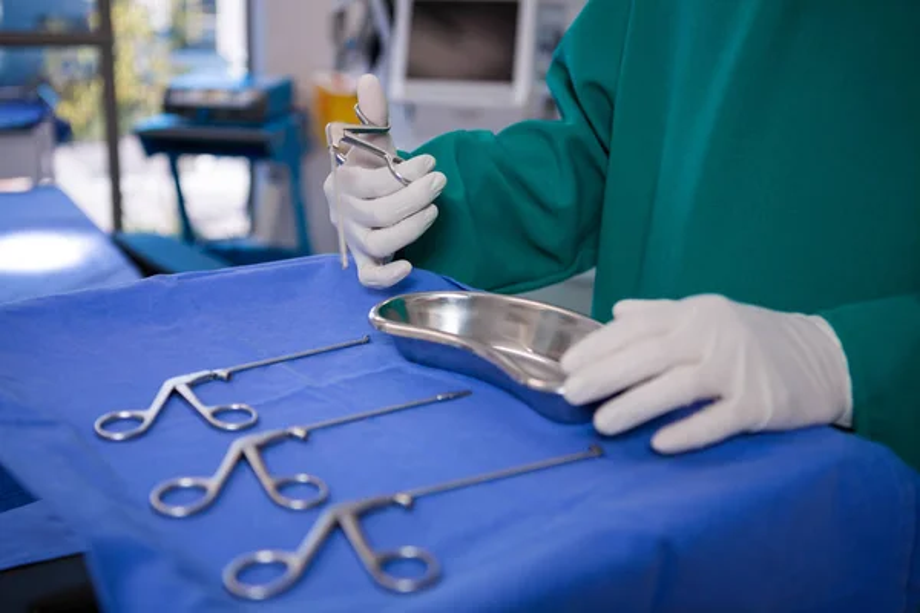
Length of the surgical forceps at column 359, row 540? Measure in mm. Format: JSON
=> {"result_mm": 189}
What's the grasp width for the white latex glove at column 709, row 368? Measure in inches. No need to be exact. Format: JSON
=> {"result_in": 3}
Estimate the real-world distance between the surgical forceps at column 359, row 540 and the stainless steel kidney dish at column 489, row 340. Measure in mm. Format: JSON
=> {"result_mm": 271}
